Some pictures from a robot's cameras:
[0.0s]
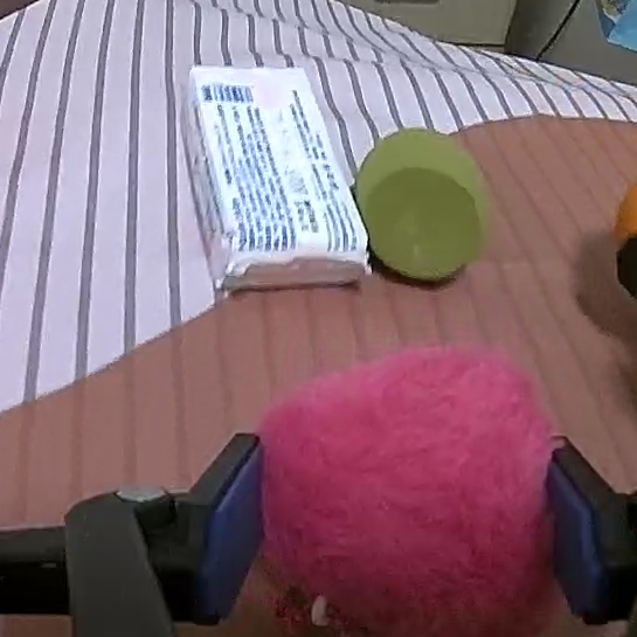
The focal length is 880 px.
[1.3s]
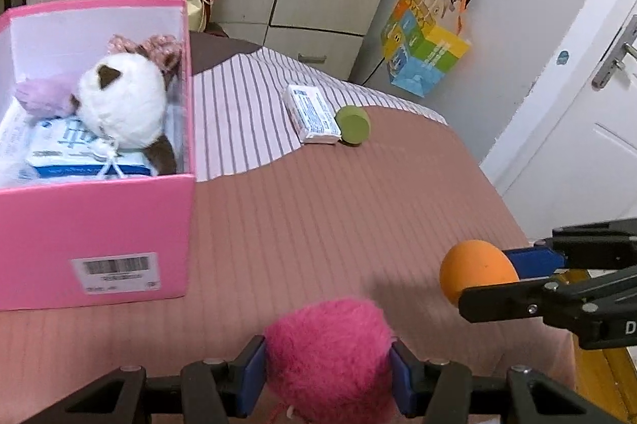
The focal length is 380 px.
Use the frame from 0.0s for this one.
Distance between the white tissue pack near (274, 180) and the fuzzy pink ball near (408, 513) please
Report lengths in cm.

About 13.6 centimeters, straight-line.

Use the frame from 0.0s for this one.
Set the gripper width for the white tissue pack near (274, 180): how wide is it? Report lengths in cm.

4.6 centimeters or so.

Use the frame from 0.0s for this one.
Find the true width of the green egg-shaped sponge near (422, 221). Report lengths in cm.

Something like 3.6 centimeters.

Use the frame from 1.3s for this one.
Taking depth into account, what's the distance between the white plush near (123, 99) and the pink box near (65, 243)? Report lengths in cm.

Roughly 13.9 centimeters.

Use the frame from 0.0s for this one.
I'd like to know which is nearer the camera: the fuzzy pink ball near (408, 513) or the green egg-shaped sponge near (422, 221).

The fuzzy pink ball is the nearer one.

